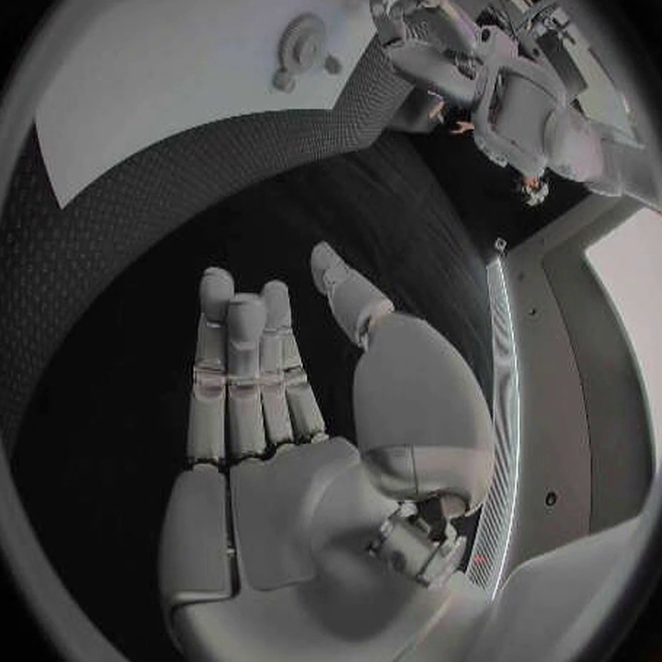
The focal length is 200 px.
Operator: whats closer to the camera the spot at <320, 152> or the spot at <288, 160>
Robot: spot at <288, 160>
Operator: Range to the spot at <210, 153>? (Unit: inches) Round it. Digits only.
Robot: 7
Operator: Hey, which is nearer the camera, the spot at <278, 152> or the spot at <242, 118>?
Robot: spot at <242, 118>
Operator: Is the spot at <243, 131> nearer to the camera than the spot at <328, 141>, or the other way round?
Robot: spot at <243, 131>
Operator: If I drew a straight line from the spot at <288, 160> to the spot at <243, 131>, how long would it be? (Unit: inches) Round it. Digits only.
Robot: 6
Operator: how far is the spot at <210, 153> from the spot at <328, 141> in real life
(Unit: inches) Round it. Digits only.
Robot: 12
